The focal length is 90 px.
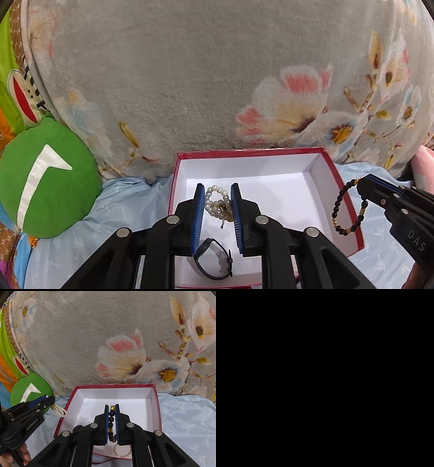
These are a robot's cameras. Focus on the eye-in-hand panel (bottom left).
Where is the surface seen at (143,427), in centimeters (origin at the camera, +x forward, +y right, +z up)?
(27.1, 12.2, -16.8)

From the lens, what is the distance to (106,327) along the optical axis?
21.8 cm

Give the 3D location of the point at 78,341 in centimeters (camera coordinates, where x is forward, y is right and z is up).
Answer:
(26.3, -9.5, 12.1)

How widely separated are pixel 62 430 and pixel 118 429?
0.301 meters

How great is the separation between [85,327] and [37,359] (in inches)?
12.73

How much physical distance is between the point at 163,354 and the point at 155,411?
18.2 cm

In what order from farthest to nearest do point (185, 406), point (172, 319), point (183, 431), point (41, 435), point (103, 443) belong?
point (41, 435) > point (185, 406) > point (183, 431) > point (172, 319) > point (103, 443)

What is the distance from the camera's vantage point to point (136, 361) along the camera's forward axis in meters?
0.270

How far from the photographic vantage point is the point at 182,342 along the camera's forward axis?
7.06 inches

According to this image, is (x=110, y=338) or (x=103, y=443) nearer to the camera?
(x=103, y=443)

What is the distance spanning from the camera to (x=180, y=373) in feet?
0.823

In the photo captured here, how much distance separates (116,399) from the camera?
1.278ft

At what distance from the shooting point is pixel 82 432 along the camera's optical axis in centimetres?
6.1

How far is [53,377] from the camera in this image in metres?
0.418

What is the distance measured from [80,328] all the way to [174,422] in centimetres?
44.3

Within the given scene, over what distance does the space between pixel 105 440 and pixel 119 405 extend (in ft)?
1.039

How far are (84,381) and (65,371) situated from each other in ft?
0.318

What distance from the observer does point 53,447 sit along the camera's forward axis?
0.042 metres

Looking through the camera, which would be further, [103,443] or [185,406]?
[185,406]

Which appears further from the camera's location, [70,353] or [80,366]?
[80,366]

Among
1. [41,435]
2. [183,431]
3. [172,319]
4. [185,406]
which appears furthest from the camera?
[41,435]

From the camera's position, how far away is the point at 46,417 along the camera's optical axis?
0.406 meters

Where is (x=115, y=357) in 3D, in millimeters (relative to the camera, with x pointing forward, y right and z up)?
(278, 23, 66)
